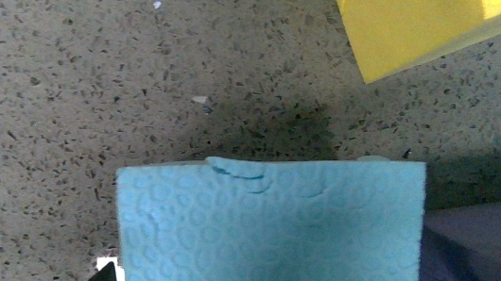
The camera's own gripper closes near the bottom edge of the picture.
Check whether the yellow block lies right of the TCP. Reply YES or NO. YES.
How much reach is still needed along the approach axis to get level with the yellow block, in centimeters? 1.6
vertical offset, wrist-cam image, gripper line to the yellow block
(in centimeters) 6.3 up
